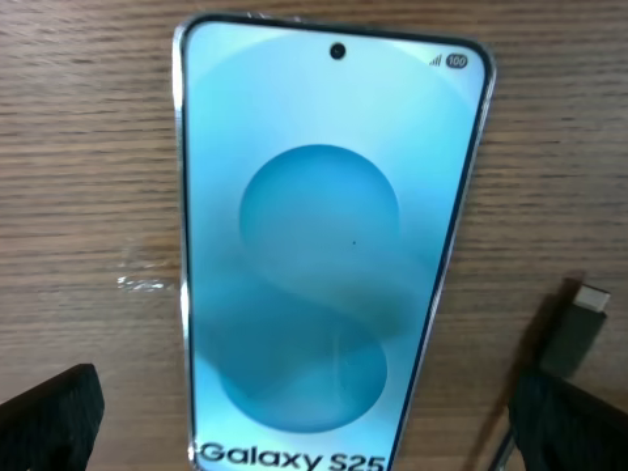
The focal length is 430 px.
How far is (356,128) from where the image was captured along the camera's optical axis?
10.0cm

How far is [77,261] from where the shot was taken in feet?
0.399

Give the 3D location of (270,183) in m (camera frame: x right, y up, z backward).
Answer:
(-0.011, 0.013, -0.105)

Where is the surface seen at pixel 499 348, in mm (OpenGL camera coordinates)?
(60, -37, -138)

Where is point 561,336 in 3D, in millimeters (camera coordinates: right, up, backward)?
(75, -31, -128)

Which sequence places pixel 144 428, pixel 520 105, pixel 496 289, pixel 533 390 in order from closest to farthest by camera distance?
pixel 533 390
pixel 520 105
pixel 496 289
pixel 144 428

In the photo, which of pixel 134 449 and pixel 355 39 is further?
pixel 134 449

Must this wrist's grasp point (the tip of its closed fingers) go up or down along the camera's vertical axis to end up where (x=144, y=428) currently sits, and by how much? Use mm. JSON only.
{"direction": "down", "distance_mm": 35}

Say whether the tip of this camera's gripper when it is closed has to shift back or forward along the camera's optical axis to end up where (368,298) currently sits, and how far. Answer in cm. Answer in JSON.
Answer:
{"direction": "forward", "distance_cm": 2.2}

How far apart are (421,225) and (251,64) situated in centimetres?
5.7

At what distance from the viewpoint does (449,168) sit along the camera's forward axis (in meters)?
0.105

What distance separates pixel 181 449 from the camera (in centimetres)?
15.4

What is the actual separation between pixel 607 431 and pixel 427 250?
0.056 meters

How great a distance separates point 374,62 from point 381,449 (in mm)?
122

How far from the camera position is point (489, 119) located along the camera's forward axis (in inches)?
4.28

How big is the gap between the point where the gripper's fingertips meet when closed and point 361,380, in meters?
0.040

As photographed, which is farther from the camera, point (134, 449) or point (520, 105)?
point (134, 449)

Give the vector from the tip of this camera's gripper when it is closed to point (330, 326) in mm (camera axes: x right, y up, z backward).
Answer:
(6, 8, -26)

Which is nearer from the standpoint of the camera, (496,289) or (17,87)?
(17,87)

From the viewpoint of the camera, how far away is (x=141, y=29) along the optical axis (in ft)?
0.322

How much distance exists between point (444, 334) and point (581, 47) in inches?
3.42

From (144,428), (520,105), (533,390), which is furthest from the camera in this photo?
(144,428)

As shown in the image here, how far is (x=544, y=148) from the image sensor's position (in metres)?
0.112

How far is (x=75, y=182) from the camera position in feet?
0.369

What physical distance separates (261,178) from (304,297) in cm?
3.5

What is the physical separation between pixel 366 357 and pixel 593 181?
80mm

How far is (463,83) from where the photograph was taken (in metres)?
0.096
